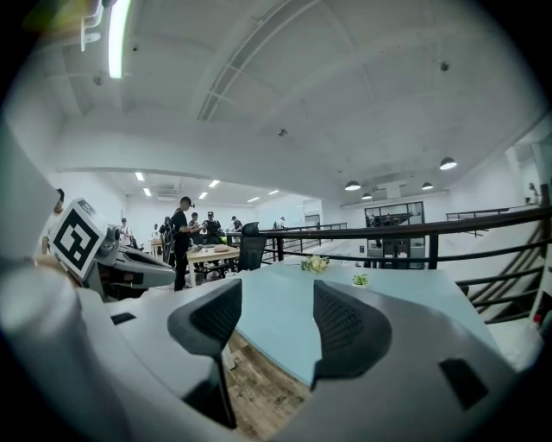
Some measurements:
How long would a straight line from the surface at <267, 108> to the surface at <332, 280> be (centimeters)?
Around 319.5 centimeters.
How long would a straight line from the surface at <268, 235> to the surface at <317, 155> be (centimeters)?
Around 362.7 centimeters.
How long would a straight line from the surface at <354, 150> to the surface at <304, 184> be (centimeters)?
Around 200.4 centimeters.
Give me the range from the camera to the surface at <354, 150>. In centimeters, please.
I'd say 352.7 centimeters.
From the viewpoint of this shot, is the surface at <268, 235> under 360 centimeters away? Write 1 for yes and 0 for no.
1
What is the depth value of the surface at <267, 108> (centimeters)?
Estimated at 227.9 centimeters.
